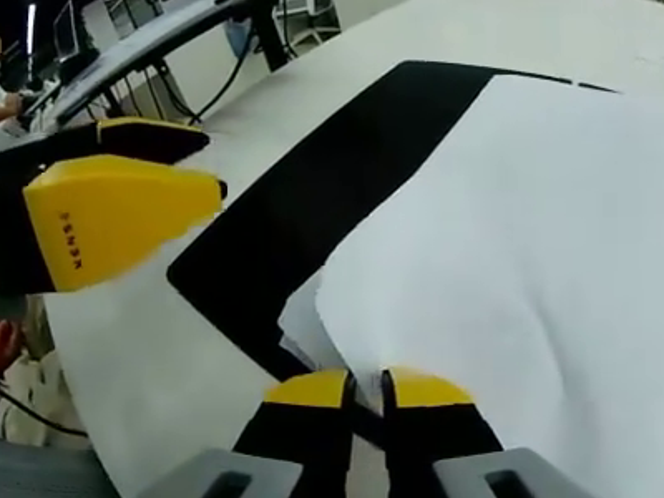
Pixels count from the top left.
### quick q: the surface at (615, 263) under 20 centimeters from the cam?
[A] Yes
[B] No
[A]

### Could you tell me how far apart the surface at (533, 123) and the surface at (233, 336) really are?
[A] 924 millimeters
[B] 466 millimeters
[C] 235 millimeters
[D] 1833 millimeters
[C]

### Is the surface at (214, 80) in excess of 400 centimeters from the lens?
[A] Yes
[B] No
[B]

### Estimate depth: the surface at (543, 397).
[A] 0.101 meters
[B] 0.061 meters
[A]

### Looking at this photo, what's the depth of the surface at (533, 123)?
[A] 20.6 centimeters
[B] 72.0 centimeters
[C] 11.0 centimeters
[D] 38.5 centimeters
[A]

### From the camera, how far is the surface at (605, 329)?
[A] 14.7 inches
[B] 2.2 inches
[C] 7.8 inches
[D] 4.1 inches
[D]

